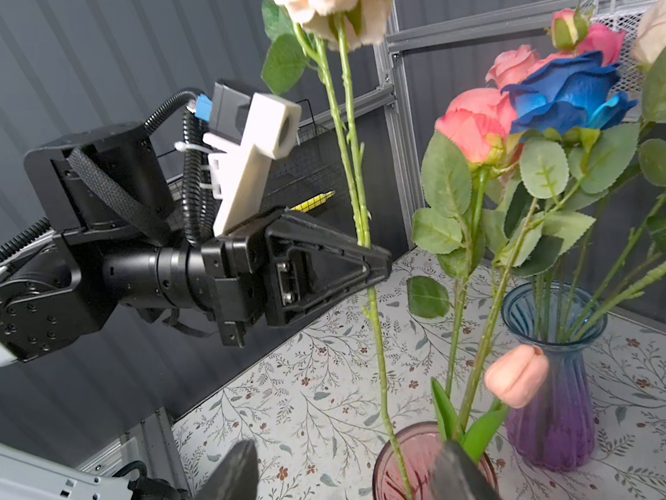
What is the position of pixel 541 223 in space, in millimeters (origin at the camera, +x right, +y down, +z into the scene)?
(145, -17, 245)

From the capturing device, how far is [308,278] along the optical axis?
0.820 feet

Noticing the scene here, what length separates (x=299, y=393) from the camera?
68.0 cm

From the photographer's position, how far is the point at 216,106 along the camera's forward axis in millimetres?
212

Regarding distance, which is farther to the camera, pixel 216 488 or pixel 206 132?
pixel 206 132

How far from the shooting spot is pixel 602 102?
214mm

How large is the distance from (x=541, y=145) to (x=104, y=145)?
273 mm

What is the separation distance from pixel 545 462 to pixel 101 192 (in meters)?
0.542

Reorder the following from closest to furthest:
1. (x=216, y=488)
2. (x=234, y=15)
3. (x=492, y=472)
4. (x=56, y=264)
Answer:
(x=216, y=488) → (x=56, y=264) → (x=492, y=472) → (x=234, y=15)

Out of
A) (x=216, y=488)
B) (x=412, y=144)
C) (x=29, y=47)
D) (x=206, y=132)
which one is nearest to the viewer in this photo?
(x=216, y=488)

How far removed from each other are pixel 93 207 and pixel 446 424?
0.999 feet

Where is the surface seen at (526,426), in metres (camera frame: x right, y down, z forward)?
(0.241, 0.206, 0.439)

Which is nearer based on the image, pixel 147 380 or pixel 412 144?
pixel 147 380

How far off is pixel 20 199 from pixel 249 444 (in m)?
0.642

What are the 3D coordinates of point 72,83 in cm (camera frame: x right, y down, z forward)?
(-37.8, -22.7, 54.5)

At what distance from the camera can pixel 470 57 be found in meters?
0.668

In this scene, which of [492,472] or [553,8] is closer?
[492,472]

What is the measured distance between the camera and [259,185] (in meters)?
0.231

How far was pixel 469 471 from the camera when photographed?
76 mm

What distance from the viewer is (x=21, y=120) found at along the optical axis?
20.78 inches

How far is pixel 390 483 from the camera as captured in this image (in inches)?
12.18

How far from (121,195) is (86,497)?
0.348 m

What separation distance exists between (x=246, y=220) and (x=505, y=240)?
0.629ft
